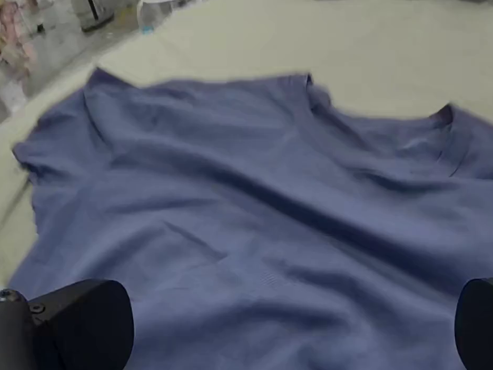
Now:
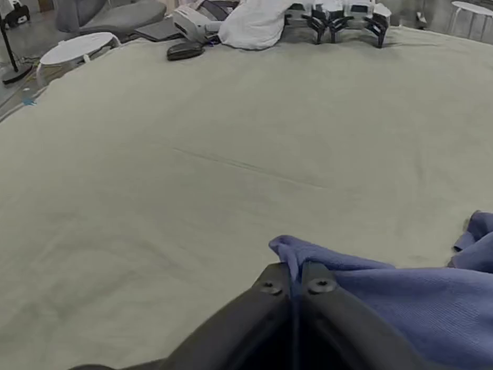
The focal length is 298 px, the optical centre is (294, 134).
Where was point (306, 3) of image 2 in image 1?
out of view
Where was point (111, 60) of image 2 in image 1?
out of view
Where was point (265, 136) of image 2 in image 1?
[473, 78]
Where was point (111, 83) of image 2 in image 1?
[255, 13]
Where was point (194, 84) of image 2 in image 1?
[363, 20]
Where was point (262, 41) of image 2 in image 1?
out of view
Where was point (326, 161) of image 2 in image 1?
out of view
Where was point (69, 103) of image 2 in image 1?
[207, 30]
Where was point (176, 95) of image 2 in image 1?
[349, 29]
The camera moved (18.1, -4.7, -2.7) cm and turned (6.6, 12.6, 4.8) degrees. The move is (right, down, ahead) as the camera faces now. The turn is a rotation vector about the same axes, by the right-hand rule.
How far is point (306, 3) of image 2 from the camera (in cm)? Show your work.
Match in image 1: out of view, so can't triangulate
Depth by eye ≈ 72.8 cm
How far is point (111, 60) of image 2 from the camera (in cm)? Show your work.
Match in image 1: out of view, so can't triangulate
Depth by eye ≈ 67.2 cm
